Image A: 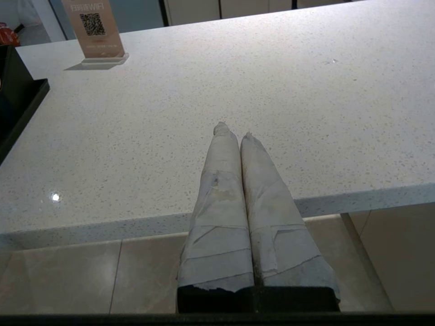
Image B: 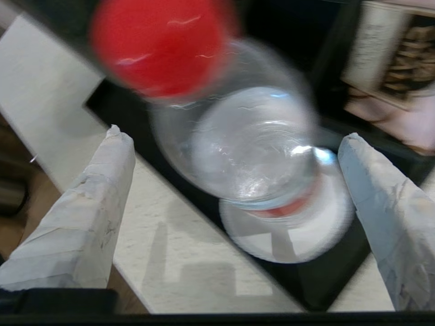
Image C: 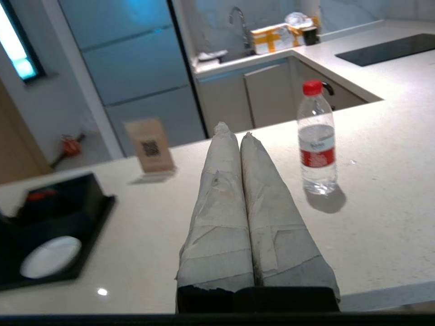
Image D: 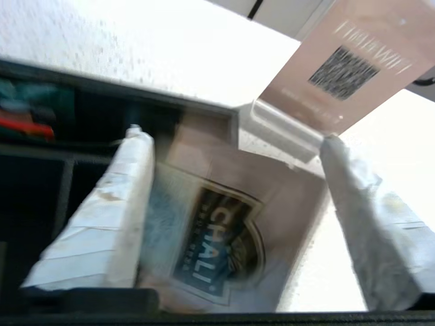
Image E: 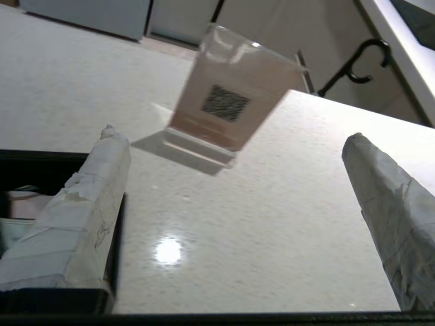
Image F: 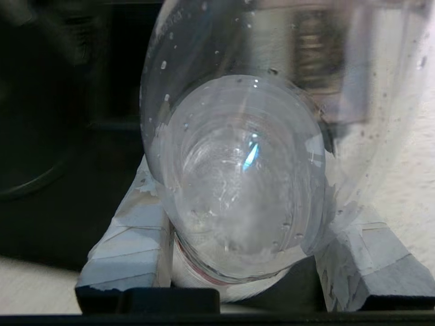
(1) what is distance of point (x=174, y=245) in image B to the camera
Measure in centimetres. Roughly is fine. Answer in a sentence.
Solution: The depth is 29 cm.
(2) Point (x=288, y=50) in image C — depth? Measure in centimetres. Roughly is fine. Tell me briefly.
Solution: Estimated at 192 cm.
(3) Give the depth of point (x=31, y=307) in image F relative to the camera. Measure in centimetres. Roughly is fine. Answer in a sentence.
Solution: Its depth is about 21 cm.
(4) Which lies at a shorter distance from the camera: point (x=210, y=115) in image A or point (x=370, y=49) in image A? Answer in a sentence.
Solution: That would be point (x=210, y=115) in image A.
